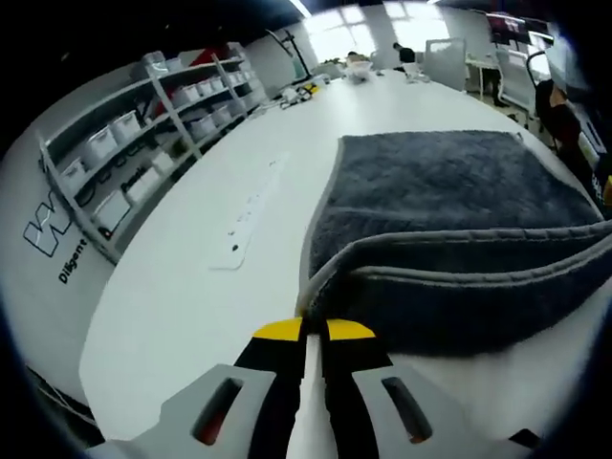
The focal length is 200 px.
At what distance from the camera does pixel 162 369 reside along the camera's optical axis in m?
0.150

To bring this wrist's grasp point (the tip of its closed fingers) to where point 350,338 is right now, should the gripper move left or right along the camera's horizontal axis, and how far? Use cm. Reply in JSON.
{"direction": "right", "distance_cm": 2.0}

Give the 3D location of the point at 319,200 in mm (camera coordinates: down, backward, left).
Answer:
(-36, -256, -13)

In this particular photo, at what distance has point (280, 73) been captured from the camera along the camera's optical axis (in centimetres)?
434.0

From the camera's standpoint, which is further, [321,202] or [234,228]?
[234,228]

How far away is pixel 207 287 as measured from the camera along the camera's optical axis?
8.81 inches

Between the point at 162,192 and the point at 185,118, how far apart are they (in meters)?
1.444

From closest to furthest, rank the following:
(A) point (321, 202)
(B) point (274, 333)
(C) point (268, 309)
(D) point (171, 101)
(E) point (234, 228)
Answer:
1. (B) point (274, 333)
2. (C) point (268, 309)
3. (A) point (321, 202)
4. (E) point (234, 228)
5. (D) point (171, 101)

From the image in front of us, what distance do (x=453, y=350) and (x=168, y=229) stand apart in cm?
55.1

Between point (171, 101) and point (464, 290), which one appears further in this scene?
point (171, 101)

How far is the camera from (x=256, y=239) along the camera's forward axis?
0.826ft

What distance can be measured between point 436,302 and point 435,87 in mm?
838

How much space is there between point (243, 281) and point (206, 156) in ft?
2.908

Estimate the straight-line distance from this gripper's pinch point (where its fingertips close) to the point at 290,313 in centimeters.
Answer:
4.8

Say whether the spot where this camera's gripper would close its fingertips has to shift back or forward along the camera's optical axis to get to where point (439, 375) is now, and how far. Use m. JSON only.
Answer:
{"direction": "back", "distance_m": 0.038}

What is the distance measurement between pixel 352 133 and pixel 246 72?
14.557 feet

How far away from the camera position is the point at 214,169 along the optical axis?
0.586m

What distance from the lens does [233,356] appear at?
14.9 centimetres

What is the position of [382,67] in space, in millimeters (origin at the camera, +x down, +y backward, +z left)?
(-2965, -2671, -1338)

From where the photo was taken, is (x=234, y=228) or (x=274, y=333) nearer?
(x=274, y=333)

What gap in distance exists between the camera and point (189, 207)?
43.9cm

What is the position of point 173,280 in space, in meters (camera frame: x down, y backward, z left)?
(0.082, -0.260, 0.213)

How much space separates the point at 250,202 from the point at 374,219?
220mm

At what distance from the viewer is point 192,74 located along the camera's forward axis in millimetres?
2064

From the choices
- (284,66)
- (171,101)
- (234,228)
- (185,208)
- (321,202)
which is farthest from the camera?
(284,66)

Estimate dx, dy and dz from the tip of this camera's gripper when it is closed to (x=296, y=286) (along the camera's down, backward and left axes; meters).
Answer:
(0.003, -0.057, 0.009)

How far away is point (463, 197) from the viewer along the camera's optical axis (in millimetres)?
152
